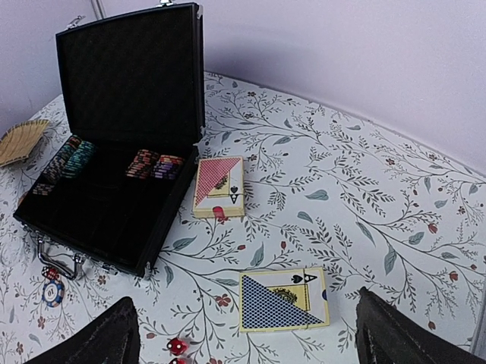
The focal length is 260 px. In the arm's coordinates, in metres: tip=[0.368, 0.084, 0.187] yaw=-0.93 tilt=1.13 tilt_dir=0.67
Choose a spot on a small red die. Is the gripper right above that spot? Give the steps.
Small red die: at (176, 345)
Going straight down, the gripper lands at: (260, 342)
Gap right in the picture ≈ -0.088 m
Gap up in the picture ≈ -0.006 m
Picture right, in the arm's axes = (cos(yaw), sin(yaw)) = (cos(-0.93), sin(-0.93)) = (0.598, -0.802)
Picture up, in the arm's axes = (-sin(yaw), cos(yaw)) = (0.802, 0.598)
Move = gap right × picture right + gap up × picture up = -0.088 × (0.598, -0.802) + (-0.006) × (0.802, 0.598) = (-0.057, 0.067) m
New position = tip + move = (0.368, 0.084) + (-0.057, 0.067) = (0.311, 0.151) m
Distance to move = √((-0.057)² + 0.067²) = 0.088 m
Lined up (within 0.02 m)? 0.088 ≥ 0.02, so no
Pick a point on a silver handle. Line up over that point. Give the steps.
Silver handle: at (73, 274)
Going straight down, the gripper lands at: (260, 342)
Gap right in the picture ≈ -0.252 m
Gap up in the picture ≈ 0.067 m
Picture right, in the arm's axes = (cos(yaw), sin(yaw)) = (cos(-0.93), sin(-0.93)) = (0.598, -0.802)
Picture up, in the arm's axes = (-sin(yaw), cos(yaw)) = (0.802, 0.598)
Move = gap right × picture right + gap up × picture up = -0.252 × (0.598, -0.802) + 0.067 × (0.802, 0.598) = (-0.097, 0.242) m
New position = tip + move = (0.368, 0.084) + (-0.097, 0.242) = (0.271, 0.326) m
Distance to move = √((-0.097)² + 0.242²) = 0.261 m
Lined up to begin with (within 0.02 m)? 0.261 ≥ 0.02, so no
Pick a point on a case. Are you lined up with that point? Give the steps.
Case: at (130, 67)
Going straight down, the gripper lands at: (260, 342)
Gap right in the picture ≈ -0.169 m
Gap up in the picture ≈ 0.326 m
Picture right, in the arm's axes = (cos(yaw), sin(yaw)) = (cos(-0.93), sin(-0.93)) = (0.598, -0.802)
Picture up, in the arm's axes = (-sin(yaw), cos(yaw)) = (0.802, 0.598)
Move = gap right × picture right + gap up × picture up = -0.169 × (0.598, -0.802) + 0.326 × (0.802, 0.598) = (0.160, 0.330) m
New position = tip + move = (0.368, 0.084) + (0.160, 0.330) = (0.528, 0.414) m
Distance to move = √(0.160² + 0.330²) = 0.367 m
Lined up (within 0.02 m)? 0.367 ≥ 0.02, so no
